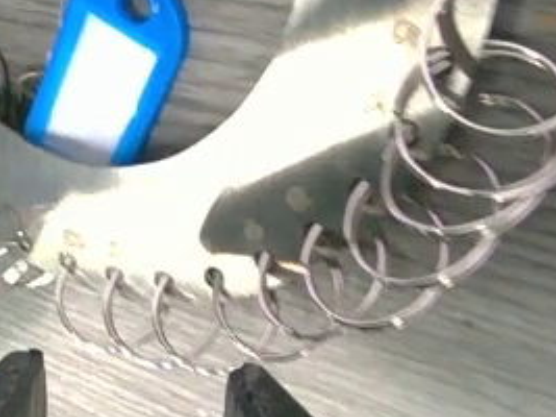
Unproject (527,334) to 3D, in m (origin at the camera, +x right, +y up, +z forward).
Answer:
(0.037, -0.019, 0.142)

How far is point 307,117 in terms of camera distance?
13.9 centimetres

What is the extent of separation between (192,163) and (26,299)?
72 millimetres

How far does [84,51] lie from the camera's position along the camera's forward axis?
0.508 feet

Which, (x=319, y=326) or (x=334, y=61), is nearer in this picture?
(x=334, y=61)

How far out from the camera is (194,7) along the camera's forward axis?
147 millimetres

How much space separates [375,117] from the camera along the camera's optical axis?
0.134m

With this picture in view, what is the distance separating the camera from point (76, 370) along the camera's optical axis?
0.670 ft

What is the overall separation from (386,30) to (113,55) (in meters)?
0.049

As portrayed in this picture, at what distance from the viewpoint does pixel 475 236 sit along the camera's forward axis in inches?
5.33

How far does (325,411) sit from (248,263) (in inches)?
1.36

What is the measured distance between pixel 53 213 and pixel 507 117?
0.089 metres

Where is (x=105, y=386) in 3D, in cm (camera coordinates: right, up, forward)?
(-4.0, -4.1, 20.1)

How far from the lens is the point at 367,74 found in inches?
5.20

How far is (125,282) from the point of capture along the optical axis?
0.579 ft

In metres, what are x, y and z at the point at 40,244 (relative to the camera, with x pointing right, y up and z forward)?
(-0.049, -0.007, 0.181)

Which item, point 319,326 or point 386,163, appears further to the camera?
point 319,326

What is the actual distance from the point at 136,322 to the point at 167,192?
0.131 ft

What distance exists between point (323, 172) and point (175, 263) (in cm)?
3.8

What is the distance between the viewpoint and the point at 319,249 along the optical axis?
14.7cm
